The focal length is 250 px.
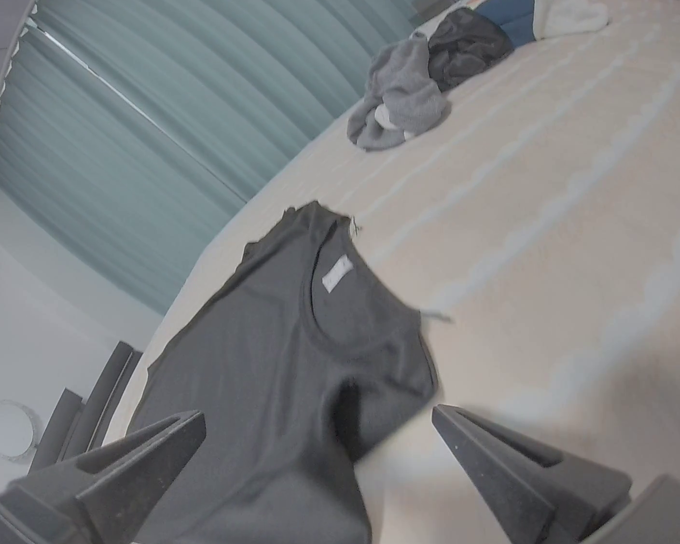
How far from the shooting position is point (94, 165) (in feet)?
4.028

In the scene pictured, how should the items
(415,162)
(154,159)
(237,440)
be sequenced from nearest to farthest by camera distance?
(237,440)
(415,162)
(154,159)

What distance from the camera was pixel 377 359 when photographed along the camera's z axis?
0.460 feet

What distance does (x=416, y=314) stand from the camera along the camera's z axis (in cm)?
14.7

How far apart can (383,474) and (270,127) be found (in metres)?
1.630

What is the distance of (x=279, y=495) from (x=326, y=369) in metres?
0.084

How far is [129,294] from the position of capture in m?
1.921

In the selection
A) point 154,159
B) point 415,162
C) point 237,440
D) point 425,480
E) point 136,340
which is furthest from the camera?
point 136,340

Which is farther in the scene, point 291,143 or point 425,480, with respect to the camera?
point 291,143

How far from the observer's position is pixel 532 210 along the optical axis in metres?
0.135

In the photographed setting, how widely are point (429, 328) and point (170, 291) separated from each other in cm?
246.4

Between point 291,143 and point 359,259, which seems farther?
point 291,143

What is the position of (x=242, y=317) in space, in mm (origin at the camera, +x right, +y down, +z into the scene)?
(-128, 60, 310)

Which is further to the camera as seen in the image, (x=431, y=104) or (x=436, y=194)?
(x=431, y=104)

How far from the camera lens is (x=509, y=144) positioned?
0.603 feet

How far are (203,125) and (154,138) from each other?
0.368m

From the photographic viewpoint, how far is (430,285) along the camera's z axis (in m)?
0.155

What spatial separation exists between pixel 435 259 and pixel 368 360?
8.0 centimetres

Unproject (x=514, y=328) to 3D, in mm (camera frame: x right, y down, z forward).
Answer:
(83, 25, 104)

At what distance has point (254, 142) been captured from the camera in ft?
4.526

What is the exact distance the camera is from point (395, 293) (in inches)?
6.73

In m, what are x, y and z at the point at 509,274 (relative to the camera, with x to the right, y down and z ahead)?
(0.092, 0.000, 0.123)

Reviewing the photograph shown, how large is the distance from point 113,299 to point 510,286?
274.2 cm
